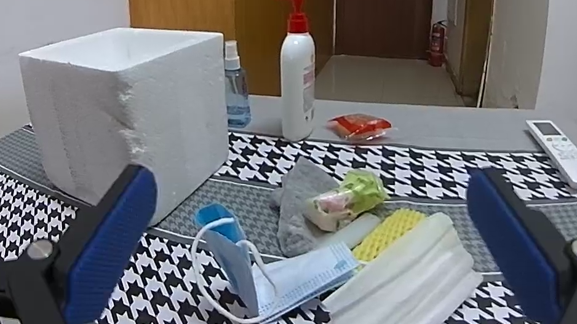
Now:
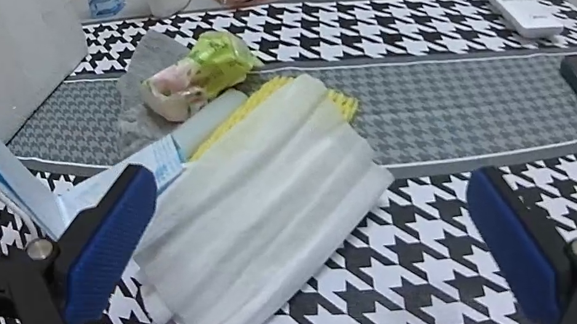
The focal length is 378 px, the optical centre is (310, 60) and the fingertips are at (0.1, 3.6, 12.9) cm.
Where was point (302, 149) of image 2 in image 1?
[434, 258]
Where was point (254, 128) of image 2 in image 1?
[409, 244]
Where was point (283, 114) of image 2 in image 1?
[427, 237]
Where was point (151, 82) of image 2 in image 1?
[317, 201]
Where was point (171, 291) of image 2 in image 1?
out of view
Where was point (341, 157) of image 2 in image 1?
[455, 264]
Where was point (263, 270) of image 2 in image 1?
out of view
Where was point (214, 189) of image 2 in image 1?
[383, 278]
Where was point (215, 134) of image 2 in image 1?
[365, 244]
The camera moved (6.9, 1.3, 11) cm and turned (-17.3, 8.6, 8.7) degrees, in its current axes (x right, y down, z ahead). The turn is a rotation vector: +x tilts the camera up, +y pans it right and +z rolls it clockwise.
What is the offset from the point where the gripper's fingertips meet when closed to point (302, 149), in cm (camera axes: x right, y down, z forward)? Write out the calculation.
In image 1: (434, 258)
Lens distortion: too large to triangulate
Depth ≈ 16.2 cm
Right of the camera = (x - centre x) · depth / focal length = (302 - 310) · 16.2 / 378 = -0.3 cm
Down from the camera = (y - centre y) · depth / focal length = (149 - 60) · 16.2 / 378 = 3.8 cm
From the fingertips = (right, down, depth) - fingertips = (-0.3, 3.8, 16.2) - (0.1, 3.6, 12.9) = (-0.4, 0.2, 3.3) cm
Would closing now pinch that exact spot? no
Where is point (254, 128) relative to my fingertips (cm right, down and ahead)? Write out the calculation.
In image 1: (409, 244)
Lens distortion: too large to triangulate
Depth ≈ 16.2 cm
Right of the camera = (x - centre x) · depth / focal length = (254 - 310) · 16.2 / 378 = -2.4 cm
Down from the camera = (y - centre y) · depth / focal length = (128 - 60) · 16.2 / 378 = 2.9 cm
From the fingertips = (right, down, depth) - fingertips = (-2.4, 2.9, 16.2) - (0.1, 3.6, 12.9) = (-2.5, -0.7, 3.3) cm
Would closing now pinch that exact spot? no
